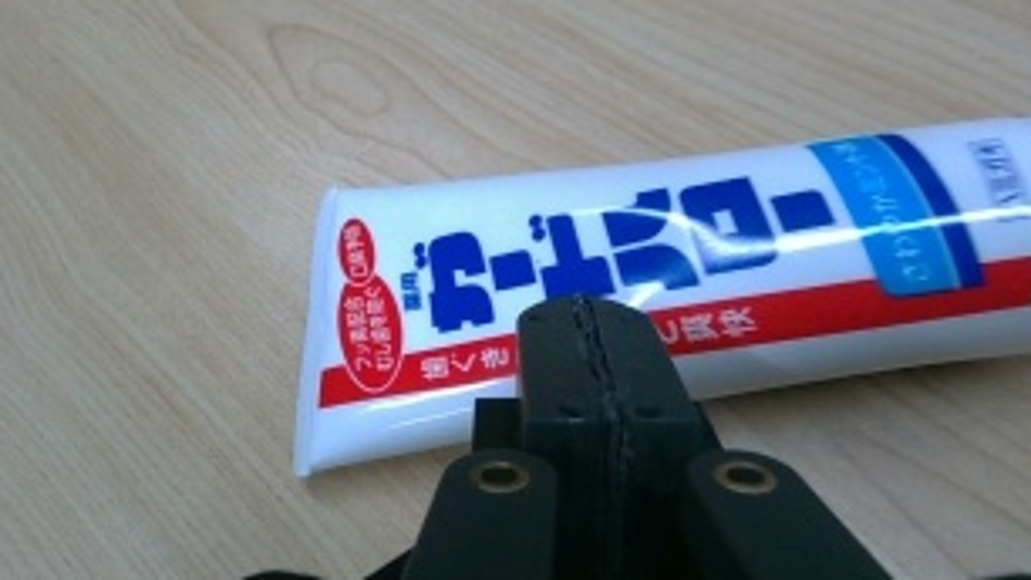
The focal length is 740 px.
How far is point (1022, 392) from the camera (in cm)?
13.2
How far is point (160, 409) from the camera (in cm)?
14.9
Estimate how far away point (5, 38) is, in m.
0.20
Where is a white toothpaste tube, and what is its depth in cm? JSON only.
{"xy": [988, 237], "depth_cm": 10.7}
